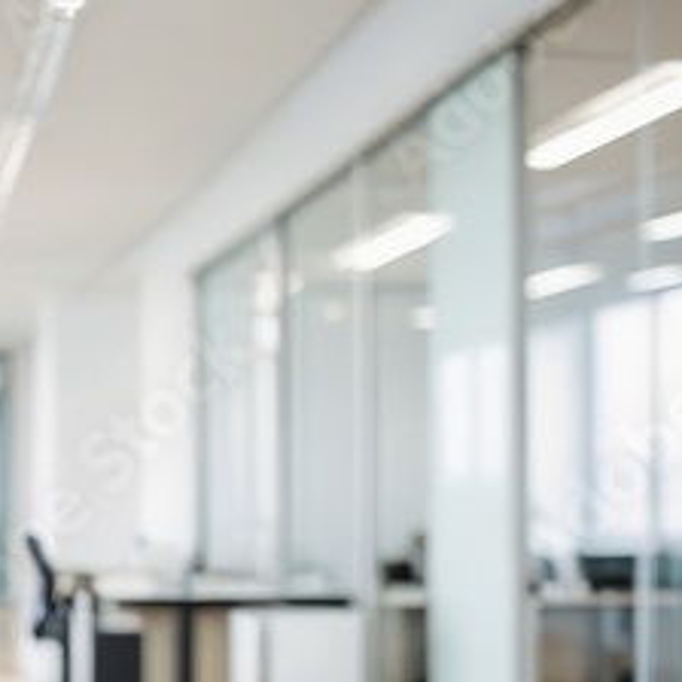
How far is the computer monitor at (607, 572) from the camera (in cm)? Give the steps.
Edge pixels: (581, 571), (634, 570)
Physical size ~ 28.7 cm
Apparent size = sqrt((634 - 581)**2 + (571 - 570)**2) = 53 px
Focal length ~ 1550 px
Distance from the camera = focal length * physical size / apparent size = 1550 * 28.7 / 53 = 839.3 cm
